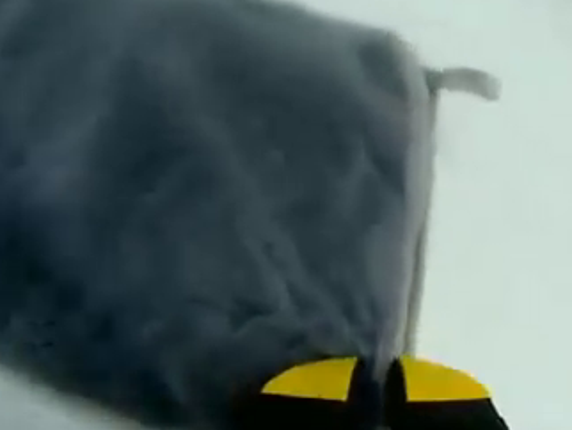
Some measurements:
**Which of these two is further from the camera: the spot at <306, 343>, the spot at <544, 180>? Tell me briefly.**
the spot at <544, 180>

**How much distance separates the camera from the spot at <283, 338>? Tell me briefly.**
About 106 mm from the camera.

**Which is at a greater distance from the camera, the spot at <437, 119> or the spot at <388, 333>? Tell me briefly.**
The spot at <437, 119>.

